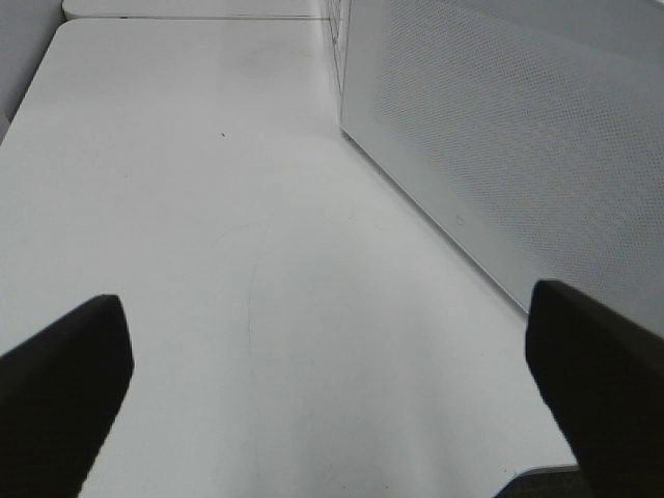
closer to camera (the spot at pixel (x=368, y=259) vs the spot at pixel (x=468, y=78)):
The spot at pixel (x=468, y=78).
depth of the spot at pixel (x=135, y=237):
44.8 centimetres.
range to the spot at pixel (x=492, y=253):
41.3 centimetres.
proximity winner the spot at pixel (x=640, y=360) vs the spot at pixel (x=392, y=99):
The spot at pixel (x=640, y=360).
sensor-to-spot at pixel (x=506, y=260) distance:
40.1 centimetres.
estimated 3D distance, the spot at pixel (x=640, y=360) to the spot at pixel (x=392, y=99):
37.6 centimetres.
